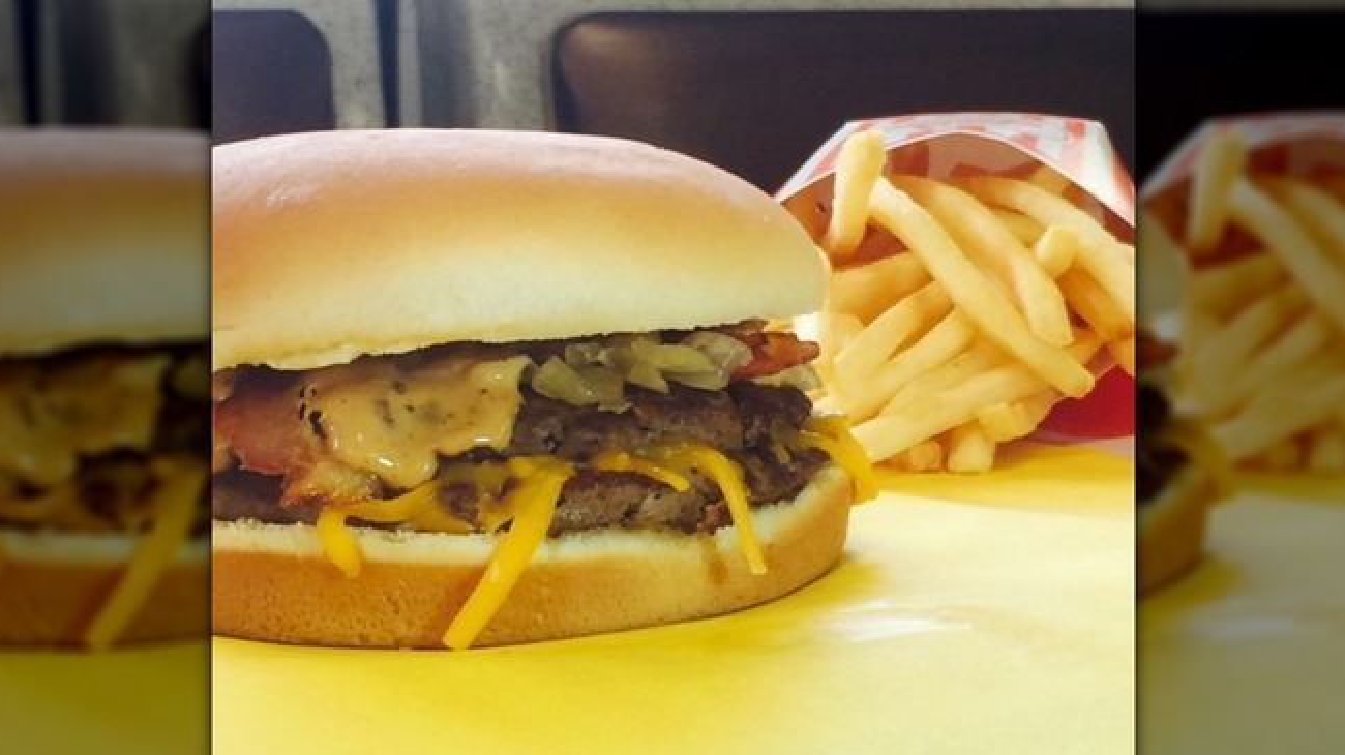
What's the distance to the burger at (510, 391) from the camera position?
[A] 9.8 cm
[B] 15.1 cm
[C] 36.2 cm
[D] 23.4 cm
[C] 36.2 cm
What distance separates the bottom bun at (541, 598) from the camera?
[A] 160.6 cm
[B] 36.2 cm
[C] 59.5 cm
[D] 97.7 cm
[B] 36.2 cm
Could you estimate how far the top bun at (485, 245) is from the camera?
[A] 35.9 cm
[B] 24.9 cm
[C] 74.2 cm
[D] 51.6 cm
[A] 35.9 cm
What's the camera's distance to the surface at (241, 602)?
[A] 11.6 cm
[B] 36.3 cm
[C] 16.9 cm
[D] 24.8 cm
[B] 36.3 cm
